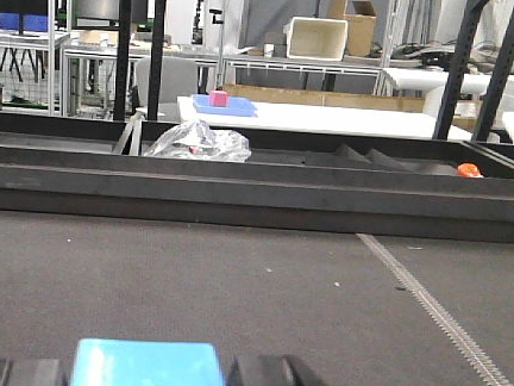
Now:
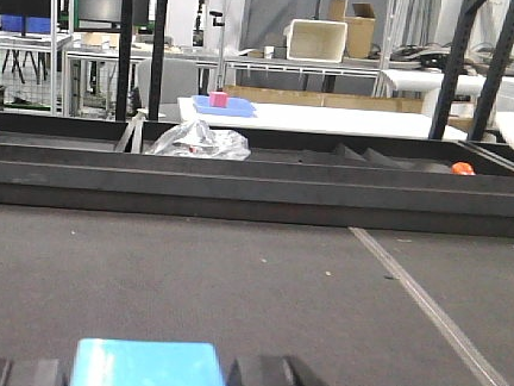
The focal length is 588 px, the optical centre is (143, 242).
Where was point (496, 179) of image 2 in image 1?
[506, 182]
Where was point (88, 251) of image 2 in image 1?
[84, 261]
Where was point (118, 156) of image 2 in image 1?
[116, 158]
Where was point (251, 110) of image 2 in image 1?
[252, 109]
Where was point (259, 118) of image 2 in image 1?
[260, 118]
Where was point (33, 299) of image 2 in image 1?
[26, 313]
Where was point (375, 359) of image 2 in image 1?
[389, 379]
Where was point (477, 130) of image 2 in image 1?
[483, 130]
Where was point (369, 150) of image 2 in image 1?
[373, 151]
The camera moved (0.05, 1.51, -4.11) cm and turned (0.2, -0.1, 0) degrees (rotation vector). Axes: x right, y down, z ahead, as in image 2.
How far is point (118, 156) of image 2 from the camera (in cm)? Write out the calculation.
Match in image 1: (116, 158)
Lens distortion: small
Without the rotation = (116, 158) rotated by (-0.2, 0.1, 0) degrees = (117, 160)
Parallax in y = 160 - 156 = 4 px, too small to triangulate
Depth ≈ 126.8 cm
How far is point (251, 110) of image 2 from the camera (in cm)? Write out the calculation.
Match in image 1: (252, 109)
Lens distortion: small
Without the rotation = (252, 109) rotated by (-0.2, 0.1, 0) degrees = (253, 111)
Parallax in x = 253 - 251 = 2 px, too small to triangulate
Depth ≈ 230.9 cm
